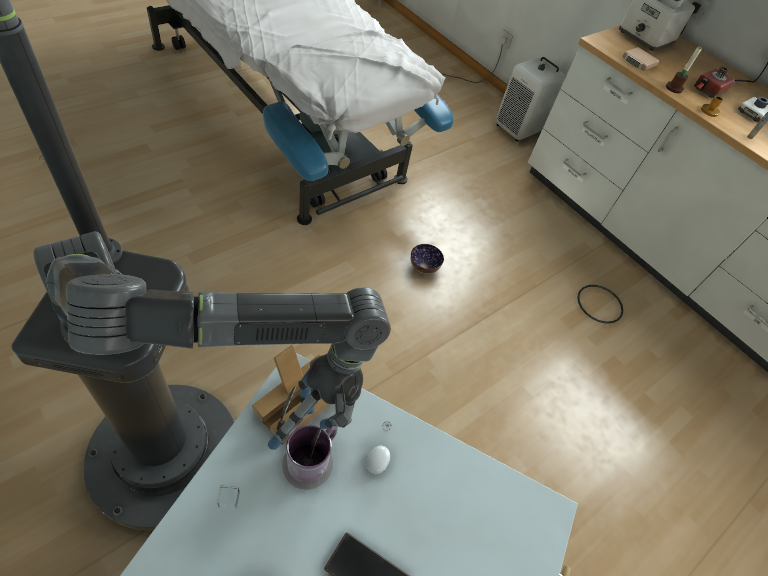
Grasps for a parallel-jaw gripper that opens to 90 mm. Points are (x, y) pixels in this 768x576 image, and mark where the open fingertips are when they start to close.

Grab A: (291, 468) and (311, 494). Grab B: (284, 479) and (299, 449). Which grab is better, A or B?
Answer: B

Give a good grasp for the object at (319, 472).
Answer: [[284, 464], [331, 461]]

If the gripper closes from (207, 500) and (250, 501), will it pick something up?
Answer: Yes

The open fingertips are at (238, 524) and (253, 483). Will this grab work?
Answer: No

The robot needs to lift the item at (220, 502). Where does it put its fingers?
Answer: [[214, 498], [243, 500]]

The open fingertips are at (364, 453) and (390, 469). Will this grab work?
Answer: Yes

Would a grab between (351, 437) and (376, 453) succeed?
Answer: No

